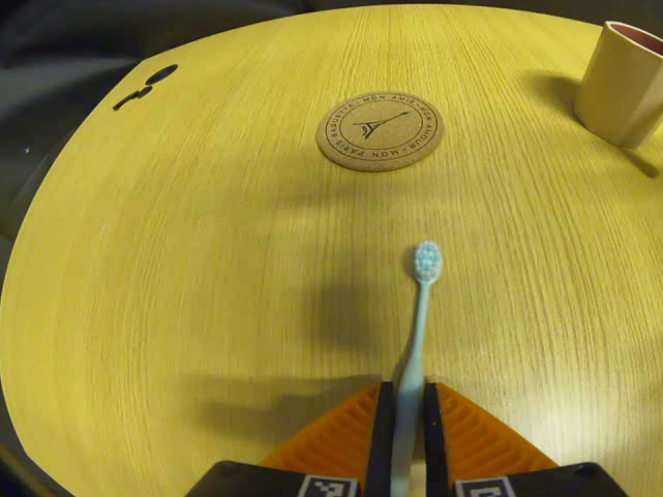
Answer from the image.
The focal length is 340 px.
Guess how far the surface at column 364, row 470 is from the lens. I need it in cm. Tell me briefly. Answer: Depth: 7.6cm.
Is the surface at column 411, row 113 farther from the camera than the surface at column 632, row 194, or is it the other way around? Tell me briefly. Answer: Probably the surface at column 411, row 113.
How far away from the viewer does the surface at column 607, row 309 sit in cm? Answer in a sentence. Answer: I'd estimate 13.2cm.
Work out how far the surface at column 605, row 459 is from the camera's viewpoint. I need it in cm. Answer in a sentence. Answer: It's about 9.3cm away.
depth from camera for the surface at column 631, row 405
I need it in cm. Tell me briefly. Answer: Looks like 10.2cm.
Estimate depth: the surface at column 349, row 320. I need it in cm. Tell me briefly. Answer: 16.9cm.
